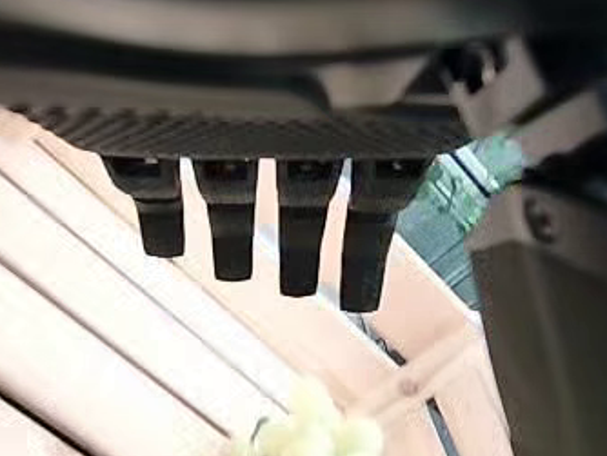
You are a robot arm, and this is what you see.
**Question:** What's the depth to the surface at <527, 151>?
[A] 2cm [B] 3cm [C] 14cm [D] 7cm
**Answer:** [D]

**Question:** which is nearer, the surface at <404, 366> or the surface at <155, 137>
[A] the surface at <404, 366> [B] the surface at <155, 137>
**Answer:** [B]

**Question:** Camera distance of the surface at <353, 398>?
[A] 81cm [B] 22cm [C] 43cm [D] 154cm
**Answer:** [C]

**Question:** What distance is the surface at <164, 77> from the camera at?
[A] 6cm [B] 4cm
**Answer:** [A]

